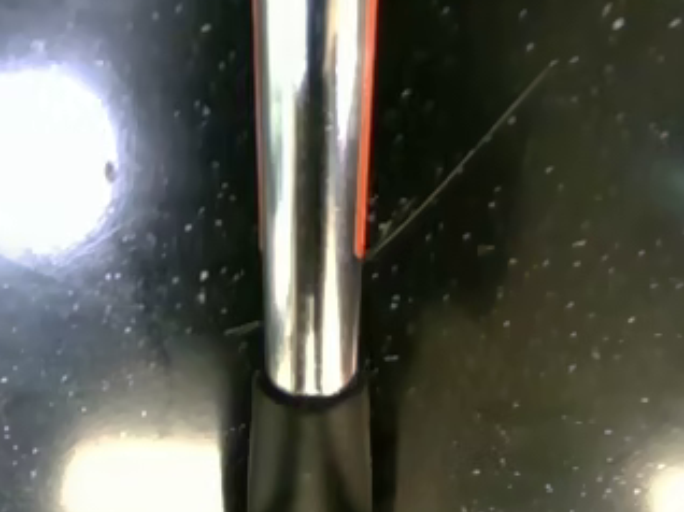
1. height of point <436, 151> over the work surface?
0.0 centimeters
